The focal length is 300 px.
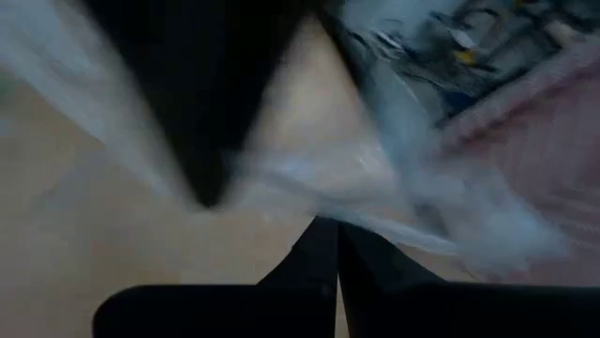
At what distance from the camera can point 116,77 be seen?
229 mm

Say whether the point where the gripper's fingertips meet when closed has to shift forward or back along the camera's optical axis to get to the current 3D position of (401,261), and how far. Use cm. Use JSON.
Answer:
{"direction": "back", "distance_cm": 4.2}

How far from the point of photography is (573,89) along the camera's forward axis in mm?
665

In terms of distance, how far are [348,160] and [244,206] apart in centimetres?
13.2

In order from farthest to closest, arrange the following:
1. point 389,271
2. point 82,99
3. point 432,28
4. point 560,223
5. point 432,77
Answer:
point 432,28 → point 432,77 → point 560,223 → point 82,99 → point 389,271

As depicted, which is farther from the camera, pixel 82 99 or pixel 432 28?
pixel 432 28

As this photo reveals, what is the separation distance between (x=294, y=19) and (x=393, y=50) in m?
2.164

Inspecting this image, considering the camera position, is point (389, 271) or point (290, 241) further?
point (290, 241)

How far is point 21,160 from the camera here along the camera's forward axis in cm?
17.9

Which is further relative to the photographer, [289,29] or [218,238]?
[218,238]

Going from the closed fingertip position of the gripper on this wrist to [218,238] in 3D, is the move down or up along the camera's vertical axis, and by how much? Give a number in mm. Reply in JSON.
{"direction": "down", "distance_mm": 31}

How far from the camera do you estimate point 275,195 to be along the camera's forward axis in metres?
0.259

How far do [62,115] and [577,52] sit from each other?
35.41 inches

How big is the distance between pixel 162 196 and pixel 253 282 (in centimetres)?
8.8

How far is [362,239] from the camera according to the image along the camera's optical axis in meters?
0.079

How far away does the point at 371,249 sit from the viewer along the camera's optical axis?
0.073 metres

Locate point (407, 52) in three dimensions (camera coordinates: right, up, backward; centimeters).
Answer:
(71.7, 81.1, -208.9)

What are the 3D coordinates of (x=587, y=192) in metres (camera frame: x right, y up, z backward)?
(0.641, -0.050, -0.681)

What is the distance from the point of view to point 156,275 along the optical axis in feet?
0.620

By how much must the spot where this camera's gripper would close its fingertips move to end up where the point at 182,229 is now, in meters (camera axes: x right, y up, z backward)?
(-0.094, -0.022, -0.100)

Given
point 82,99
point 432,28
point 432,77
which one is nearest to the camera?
point 82,99

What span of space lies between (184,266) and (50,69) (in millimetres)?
162

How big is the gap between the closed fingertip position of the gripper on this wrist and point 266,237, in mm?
139

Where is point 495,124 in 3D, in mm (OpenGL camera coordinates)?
(501, 119, -788)

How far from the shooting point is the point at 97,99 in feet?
0.705

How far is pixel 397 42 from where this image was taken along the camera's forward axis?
6.841ft
